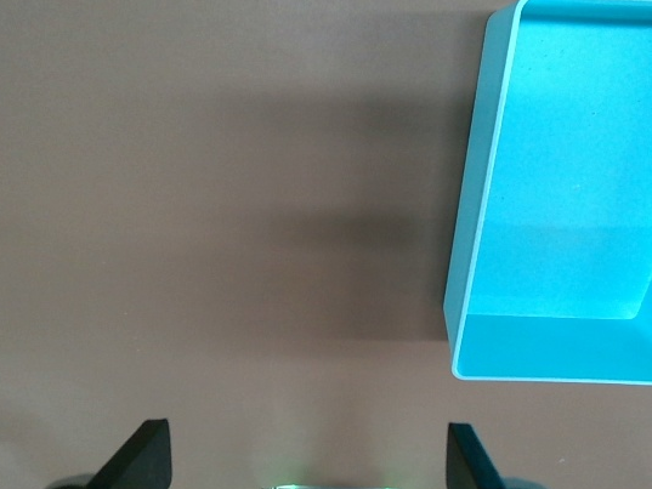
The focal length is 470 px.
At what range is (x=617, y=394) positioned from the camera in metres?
0.559

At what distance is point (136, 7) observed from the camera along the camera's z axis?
0.407m

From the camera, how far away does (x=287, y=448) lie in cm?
61.6

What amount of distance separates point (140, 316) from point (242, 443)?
0.727 feet

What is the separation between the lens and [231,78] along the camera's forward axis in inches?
16.82

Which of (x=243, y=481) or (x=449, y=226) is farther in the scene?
(x=243, y=481)

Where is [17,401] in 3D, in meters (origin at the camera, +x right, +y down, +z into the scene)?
(-0.389, 0.198, 0.596)

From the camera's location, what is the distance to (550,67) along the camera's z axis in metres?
0.411

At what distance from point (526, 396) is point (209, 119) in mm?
484

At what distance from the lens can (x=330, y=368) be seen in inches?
21.92

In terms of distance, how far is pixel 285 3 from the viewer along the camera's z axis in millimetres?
401

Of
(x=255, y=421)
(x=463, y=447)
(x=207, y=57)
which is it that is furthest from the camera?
(x=255, y=421)

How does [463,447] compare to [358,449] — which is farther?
[358,449]

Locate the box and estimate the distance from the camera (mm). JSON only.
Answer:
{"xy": [466, 244], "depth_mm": 414}

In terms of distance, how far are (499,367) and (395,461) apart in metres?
0.263

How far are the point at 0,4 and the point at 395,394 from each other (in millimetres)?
551

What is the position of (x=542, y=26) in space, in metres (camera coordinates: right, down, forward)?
(0.184, -0.186, 0.398)

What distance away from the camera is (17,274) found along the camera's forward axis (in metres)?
0.518
